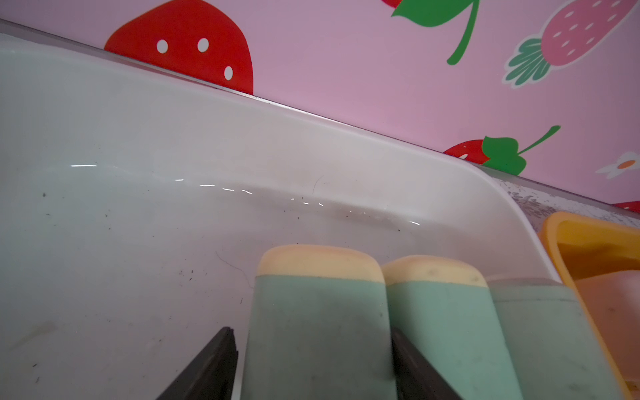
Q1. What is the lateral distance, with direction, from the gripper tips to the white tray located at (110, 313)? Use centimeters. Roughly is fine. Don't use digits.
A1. Left twelve centimetres.

